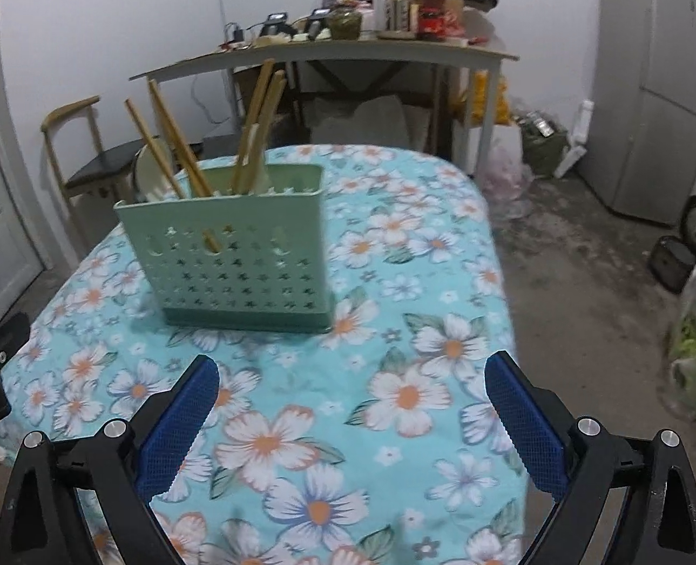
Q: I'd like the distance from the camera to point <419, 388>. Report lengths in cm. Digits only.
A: 25.1
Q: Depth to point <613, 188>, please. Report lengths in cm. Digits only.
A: 132.1
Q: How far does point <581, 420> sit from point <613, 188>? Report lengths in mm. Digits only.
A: 1941
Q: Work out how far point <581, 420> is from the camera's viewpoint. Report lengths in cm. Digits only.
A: 6.5
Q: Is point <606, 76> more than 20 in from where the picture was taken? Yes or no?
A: Yes.
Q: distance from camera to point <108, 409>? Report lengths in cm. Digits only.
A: 22.6
